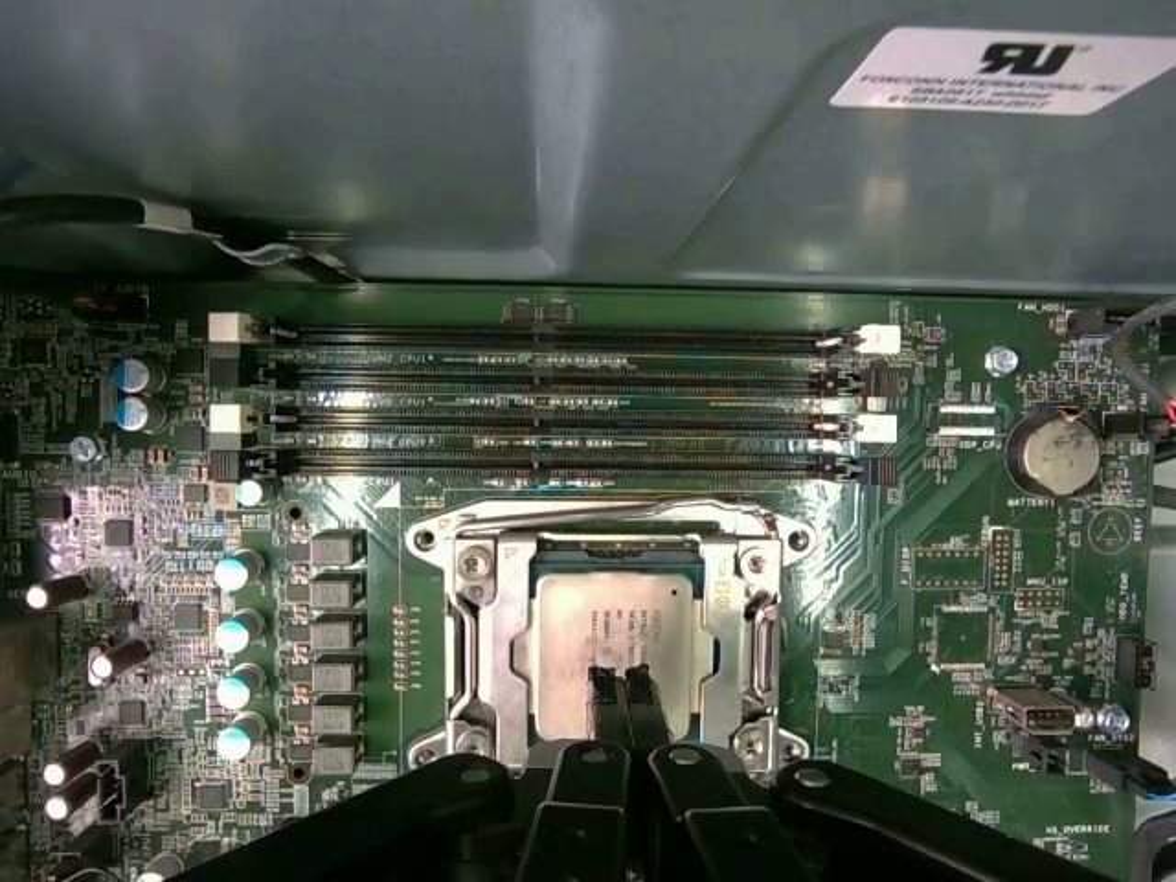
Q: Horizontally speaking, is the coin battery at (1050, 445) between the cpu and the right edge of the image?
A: yes
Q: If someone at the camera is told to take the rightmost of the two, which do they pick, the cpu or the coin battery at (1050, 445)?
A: the coin battery
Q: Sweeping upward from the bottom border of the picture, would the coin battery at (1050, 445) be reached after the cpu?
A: yes
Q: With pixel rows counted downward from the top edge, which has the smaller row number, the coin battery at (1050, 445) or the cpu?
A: the coin battery
